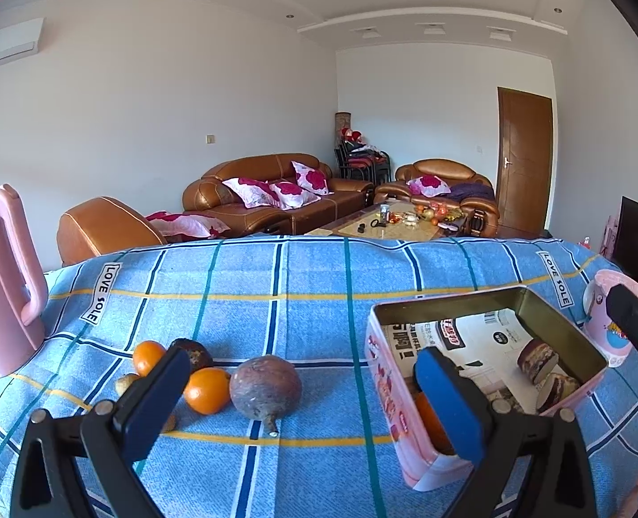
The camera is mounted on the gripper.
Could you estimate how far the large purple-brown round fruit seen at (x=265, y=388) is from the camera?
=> ~6.0in
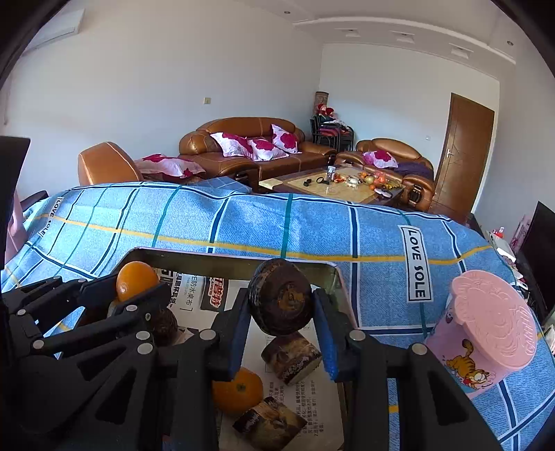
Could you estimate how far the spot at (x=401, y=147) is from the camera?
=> ~111.4in
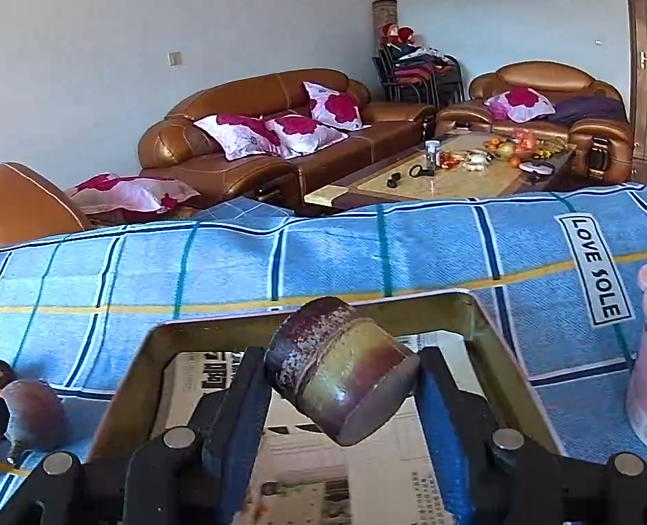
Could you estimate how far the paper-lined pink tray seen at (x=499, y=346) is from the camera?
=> ~7.6in
